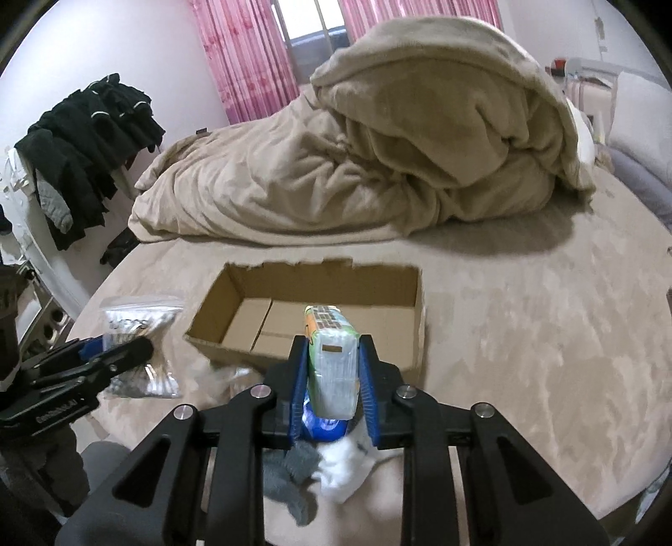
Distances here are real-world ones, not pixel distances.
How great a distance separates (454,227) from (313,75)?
1.238ft

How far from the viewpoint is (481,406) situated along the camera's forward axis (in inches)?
2.52

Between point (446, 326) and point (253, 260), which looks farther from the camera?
point (253, 260)

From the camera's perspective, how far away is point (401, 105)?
0.852 ft

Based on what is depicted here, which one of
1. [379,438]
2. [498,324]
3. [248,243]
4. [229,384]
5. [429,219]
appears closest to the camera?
[379,438]

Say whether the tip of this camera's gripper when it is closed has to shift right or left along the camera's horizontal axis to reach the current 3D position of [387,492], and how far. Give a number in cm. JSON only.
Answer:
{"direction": "right", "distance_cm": 4.8}

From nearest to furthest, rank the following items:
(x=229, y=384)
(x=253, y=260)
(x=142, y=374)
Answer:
1. (x=142, y=374)
2. (x=229, y=384)
3. (x=253, y=260)

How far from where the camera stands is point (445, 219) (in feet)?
1.37

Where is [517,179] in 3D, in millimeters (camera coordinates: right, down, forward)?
(331, -172, 352)

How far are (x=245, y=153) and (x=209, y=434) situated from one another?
0.56 meters

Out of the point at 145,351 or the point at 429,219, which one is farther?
the point at 429,219

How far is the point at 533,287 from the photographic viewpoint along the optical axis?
283 mm

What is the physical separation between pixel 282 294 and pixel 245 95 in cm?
292.3

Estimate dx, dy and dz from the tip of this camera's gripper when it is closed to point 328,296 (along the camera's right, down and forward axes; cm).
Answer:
(-0.6, -1.0, 20.1)

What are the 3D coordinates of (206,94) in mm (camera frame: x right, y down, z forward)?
(-1401, -2018, 2104)

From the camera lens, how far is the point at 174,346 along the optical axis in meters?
0.34

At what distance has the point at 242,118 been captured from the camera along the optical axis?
245.9 centimetres

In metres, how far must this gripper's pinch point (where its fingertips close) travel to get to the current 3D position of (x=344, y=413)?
0.03

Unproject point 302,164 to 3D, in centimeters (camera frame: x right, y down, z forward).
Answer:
(-4.9, -18.3, 39.9)

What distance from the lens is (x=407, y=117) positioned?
0.888 feet

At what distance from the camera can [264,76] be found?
207.2cm

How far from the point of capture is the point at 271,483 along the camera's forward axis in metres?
0.15

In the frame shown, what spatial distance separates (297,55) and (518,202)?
2882 millimetres

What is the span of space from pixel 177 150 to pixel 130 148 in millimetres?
967

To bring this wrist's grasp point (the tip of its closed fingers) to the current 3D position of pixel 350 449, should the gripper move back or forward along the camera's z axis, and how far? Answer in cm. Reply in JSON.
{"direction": "forward", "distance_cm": 5.4}

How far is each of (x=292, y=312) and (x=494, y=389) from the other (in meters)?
0.27

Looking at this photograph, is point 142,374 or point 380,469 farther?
point 380,469
